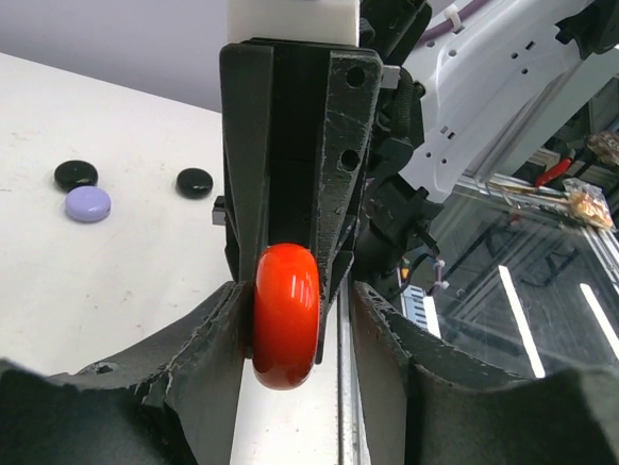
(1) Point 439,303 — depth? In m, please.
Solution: 0.570 meters
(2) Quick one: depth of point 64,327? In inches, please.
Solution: 15.4 inches
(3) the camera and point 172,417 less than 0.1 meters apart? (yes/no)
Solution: yes
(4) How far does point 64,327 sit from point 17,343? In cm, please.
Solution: 3.9 centimeters
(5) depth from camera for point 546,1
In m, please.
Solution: 0.325 meters
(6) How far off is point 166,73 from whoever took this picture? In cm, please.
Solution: 71.5 centimeters
